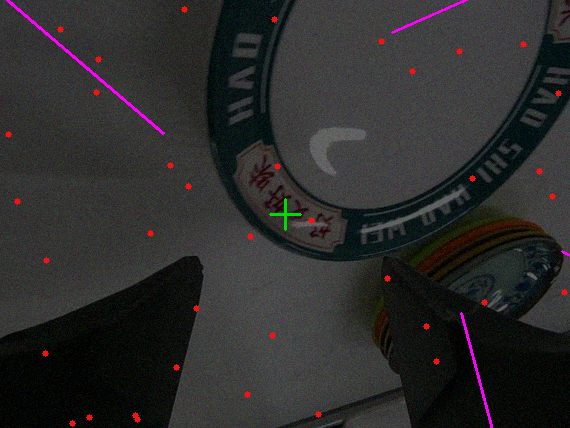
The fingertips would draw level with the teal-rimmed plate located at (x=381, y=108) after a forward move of 73 millimeters.
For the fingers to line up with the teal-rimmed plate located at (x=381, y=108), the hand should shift 42 millimeters to the right.
